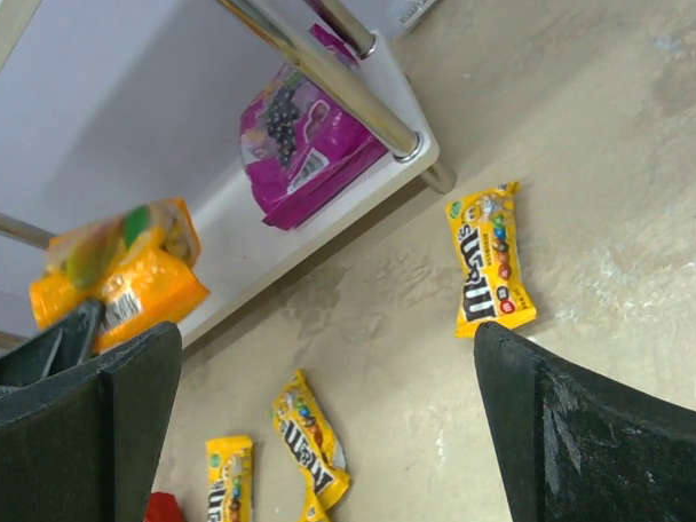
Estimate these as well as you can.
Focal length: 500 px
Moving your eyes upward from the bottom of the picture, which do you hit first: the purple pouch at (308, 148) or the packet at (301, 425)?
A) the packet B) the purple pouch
A) the packet
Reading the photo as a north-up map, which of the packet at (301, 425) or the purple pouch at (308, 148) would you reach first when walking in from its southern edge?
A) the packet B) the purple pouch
A) the packet
